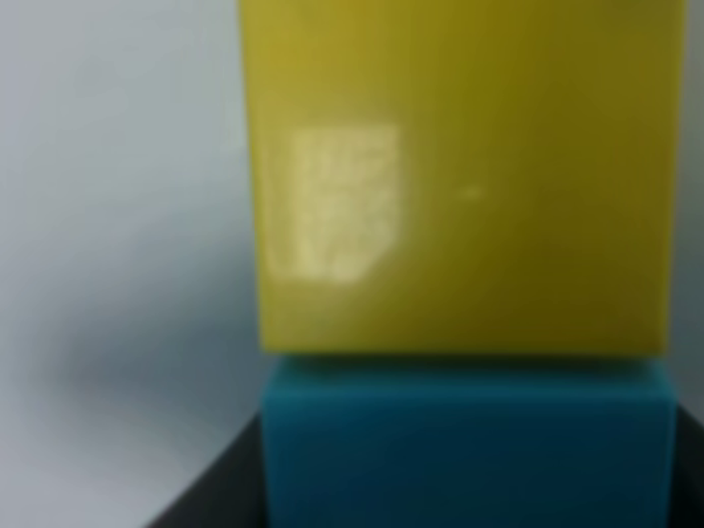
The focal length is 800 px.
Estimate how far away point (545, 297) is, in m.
0.085
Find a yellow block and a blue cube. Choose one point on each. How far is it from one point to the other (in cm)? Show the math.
Yellow block: pixel (464, 90), depth ≈ 8.1 cm
Blue cube: pixel (385, 442), depth ≈ 8.5 cm
Gap across the image ≈ 3.7 cm
Depth gap = 8.5 - 8.1 = 0.4 cm
Total distance = √(gap across the image² + depth gap²) = √(3.7² + 0.4²) = 3.7 cm
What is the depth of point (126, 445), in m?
0.098
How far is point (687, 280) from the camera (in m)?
0.108
